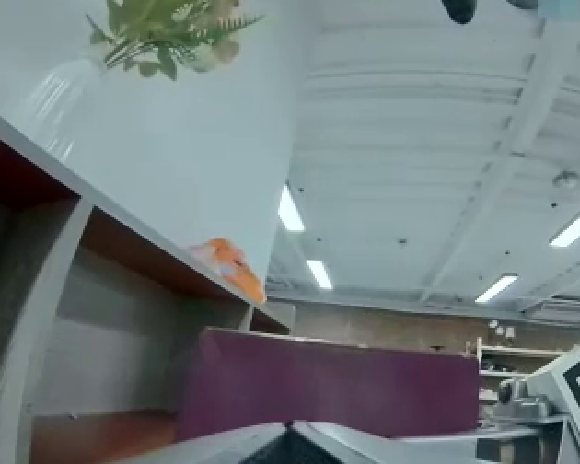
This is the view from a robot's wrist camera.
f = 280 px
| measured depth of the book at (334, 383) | 166 mm. |
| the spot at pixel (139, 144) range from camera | 380 mm. |
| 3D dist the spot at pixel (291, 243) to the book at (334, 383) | 3614 mm. |
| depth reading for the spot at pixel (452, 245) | 3064 mm. |
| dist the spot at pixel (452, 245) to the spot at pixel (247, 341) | 3487 mm. |
